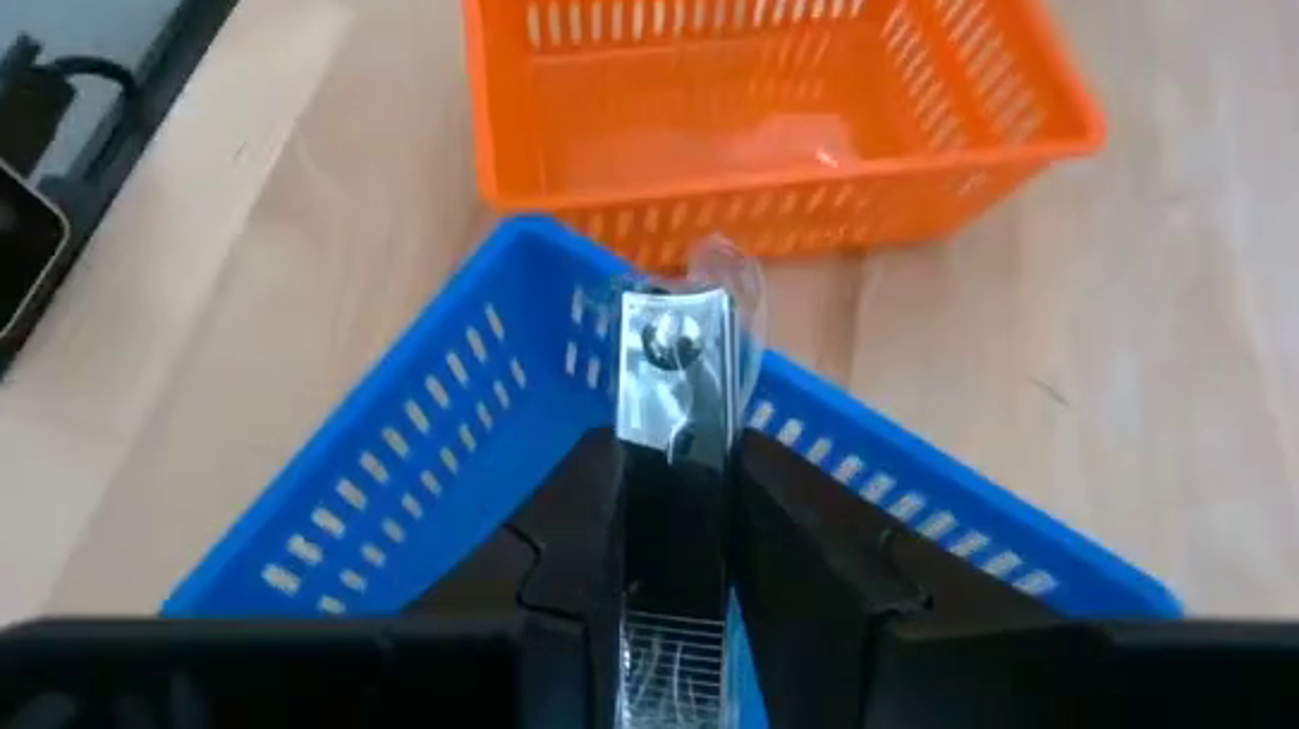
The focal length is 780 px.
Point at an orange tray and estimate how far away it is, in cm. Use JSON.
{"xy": [769, 72], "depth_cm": 26.6}
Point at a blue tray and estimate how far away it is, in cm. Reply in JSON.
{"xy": [477, 405], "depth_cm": 19.0}
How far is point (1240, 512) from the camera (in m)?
0.205
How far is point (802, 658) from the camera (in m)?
0.074
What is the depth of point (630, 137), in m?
0.254
